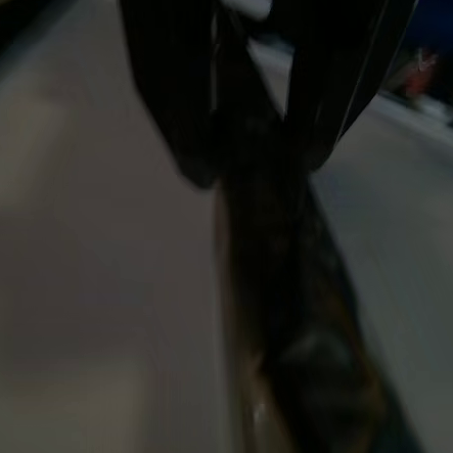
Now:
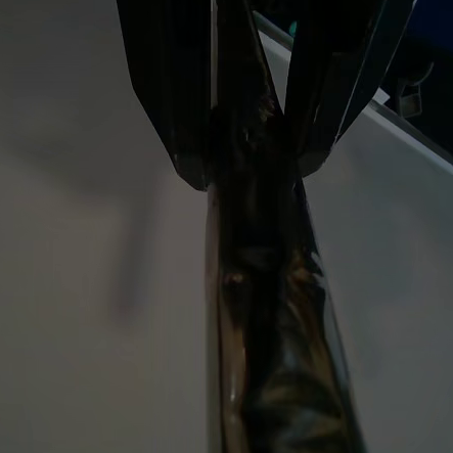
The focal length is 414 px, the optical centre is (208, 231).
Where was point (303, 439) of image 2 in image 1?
on the gripper
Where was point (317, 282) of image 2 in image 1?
on the gripper
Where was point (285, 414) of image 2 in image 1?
on the gripper
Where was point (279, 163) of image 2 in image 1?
on the gripper
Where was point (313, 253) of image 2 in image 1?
on the gripper
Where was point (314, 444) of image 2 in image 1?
on the gripper
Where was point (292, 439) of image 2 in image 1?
on the gripper
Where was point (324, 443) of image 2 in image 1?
on the gripper
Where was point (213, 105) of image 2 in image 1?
on the gripper
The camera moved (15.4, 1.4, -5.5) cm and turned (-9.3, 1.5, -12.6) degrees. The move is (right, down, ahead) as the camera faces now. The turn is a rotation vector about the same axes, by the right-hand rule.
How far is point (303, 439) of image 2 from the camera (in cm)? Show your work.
In image 1: it moves with the camera, so can't triangulate
Depth by eye ≈ 6.4 cm
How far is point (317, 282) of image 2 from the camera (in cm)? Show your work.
In image 1: it moves with the camera, so can't triangulate
Depth by eye ≈ 6.8 cm
